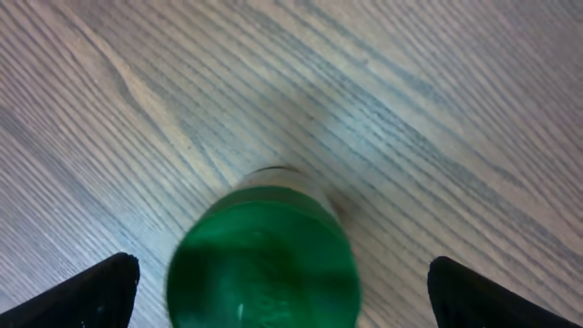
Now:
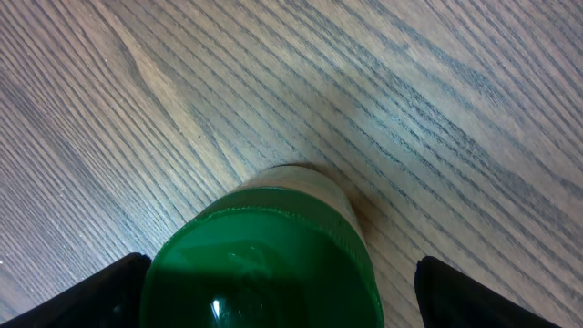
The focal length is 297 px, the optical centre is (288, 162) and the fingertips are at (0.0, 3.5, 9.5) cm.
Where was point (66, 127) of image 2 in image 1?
[57, 145]
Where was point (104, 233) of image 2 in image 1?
[100, 243]
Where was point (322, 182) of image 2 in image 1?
[304, 181]
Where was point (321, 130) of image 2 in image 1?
[298, 136]
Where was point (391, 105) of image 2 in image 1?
[356, 111]
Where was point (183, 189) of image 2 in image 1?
[176, 196]
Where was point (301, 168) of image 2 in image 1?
[283, 169]
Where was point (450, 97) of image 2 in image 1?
[404, 103]
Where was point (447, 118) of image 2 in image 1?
[403, 121]
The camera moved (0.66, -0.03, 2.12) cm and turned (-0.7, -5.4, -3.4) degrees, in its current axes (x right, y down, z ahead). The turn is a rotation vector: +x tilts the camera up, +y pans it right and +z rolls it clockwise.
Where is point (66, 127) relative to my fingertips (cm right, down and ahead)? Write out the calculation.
Same point in image 1: (57, 145)
Lens distortion: small
With the camera's turn undone = (57, 145) rotated by (0.7, 5.4, 3.4) degrees = (100, 131)
Shift in x = 100 - 66 = 34 px
Pixels from centre = 100 - 288 = -188 px
Depth = (focal length * move right - pixels from centre * move ahead) / shift = (297 * 0.66 - (-188) * 2.12) / 34 = (196.02 - (-398.56)) / 34 = 594.58 / 34 = 17.5 cm
Right of the camera: about -13.3 cm
Down from the camera: about -2.1 cm
From the fingertips = (right, down, depth) - fingertips = (-13.3, -2.1, 17.5) - (0.0, 3.5, 9.5) = (-13.3, -5.6, 8.0) cm
Between the fingers? no
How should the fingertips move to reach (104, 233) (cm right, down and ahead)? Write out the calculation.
Same point in image 1: (100, 243)
Lens distortion: small
With the camera's turn undone = (100, 243) rotated by (0.7, 5.4, 3.4) degrees = (134, 225)
Shift in x = 134 - 104 = 30 px
Pixels from centre = 134 - 288 = -154 px
Depth = (focal length * move right - pixels from centre * move ahead) / shift = (297 * 0.66 - (-154) * 2.12) / 30 = (196.02 - (-326.48)) / 30 = 522.5 / 30 = 17.4 cm
Right of the camera: about -11.0 cm
Down from the camera: about 4.2 cm
From the fingertips = (right, down, depth) - fingertips = (-11.0, 4.2, 17.4) - (0.0, 3.5, 9.5) = (-11.0, 0.7, 7.9) cm
Between the fingers? no
